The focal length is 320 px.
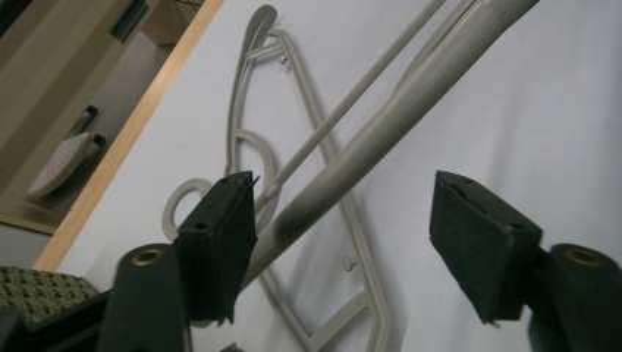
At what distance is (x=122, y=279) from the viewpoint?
61 mm

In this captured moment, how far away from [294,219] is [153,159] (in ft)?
1.042

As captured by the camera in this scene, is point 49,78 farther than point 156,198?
Yes

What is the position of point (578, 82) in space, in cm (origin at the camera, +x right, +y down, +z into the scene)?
(17.6, -6.1, 20.8)

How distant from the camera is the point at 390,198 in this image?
0.757 ft

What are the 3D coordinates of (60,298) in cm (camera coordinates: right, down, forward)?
(-21.3, 10.4, 26.8)

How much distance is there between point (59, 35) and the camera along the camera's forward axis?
1.173 m

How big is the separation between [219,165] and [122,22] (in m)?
1.418

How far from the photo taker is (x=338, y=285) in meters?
0.220

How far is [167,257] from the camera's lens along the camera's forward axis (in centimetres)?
6.8

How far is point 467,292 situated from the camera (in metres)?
0.084

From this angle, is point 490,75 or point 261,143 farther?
point 261,143

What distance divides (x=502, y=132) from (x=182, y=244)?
0.720 ft

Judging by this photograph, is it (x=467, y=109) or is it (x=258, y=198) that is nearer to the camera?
(x=467, y=109)

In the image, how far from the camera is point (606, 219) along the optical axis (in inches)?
6.76

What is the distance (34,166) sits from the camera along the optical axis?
1.171m

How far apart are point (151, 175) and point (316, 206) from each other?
31.2 cm
